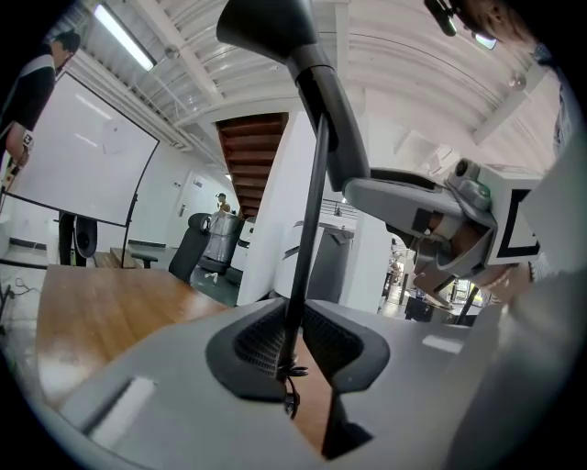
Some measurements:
[request] What is the depth value of pixel column 239, row 296?
[1] 227.7cm
[2] 110.6cm
[reply] 2
[request] what is distance of pixel column 362, row 175 to the camera
[1] 11.5cm
[2] 6.8cm
[reply] 1
[request] How far is pixel column 337, row 249 from where the picture was taken?
[1] 565.0cm
[2] 122.9cm
[3] 1211.7cm
[4] 263.5cm
[reply] 2
[request] Depth-wise, how much farther is pixel column 207, row 173 than pixel column 341, row 126?
[1] 607.5cm
[2] 299.0cm
[3] 147.2cm
[4] 72.4cm
[reply] 2
[request] What distance separates pixel column 230, row 254 from the camera?
[1] 219.3cm
[2] 343.3cm
[3] 140.1cm
[4] 89.5cm
[reply] 1
[request] Camera-to-pixel column 360, row 271 range?
[1] 116.5cm
[2] 77.9cm
[reply] 2
[request] Using depth, how far is pixel column 341, row 126 from pixel column 239, row 296?
[1] 130.2cm
[2] 91.0cm
[3] 44.4cm
[4] 63.6cm
[reply] 1
